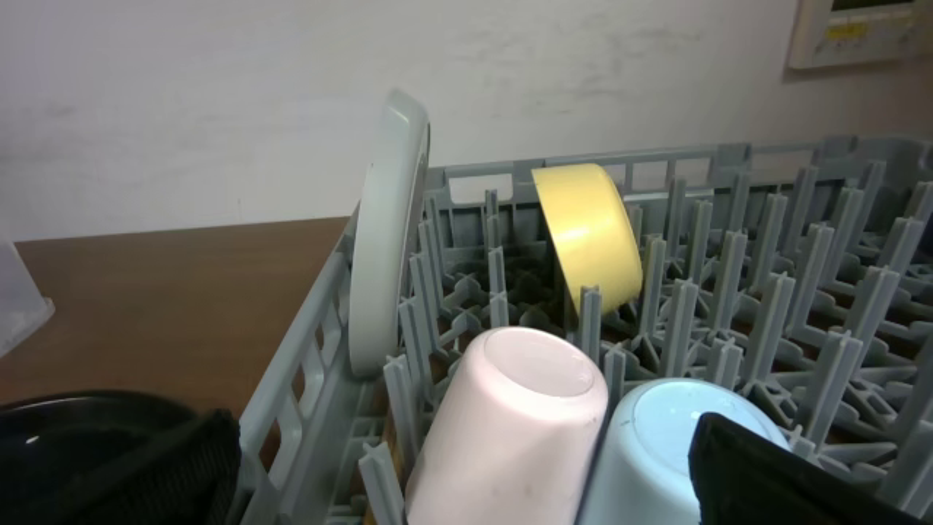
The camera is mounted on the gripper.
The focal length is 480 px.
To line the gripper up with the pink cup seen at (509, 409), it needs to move 0.7 inches right.
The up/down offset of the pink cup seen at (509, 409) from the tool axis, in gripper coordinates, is 1.9 inches down.
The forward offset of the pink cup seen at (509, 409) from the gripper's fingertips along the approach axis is 2.5 inches.
